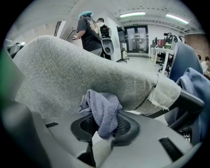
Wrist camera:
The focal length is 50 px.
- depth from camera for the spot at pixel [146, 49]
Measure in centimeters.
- 280.1 cm.
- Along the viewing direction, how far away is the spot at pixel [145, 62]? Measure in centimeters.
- 213.9 cm.
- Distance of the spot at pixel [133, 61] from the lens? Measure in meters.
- 2.486 m.
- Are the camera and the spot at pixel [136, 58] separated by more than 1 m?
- Yes.
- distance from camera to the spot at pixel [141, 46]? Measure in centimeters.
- 289.0 cm.
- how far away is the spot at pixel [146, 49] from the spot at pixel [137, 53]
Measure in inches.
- 33.0 in.
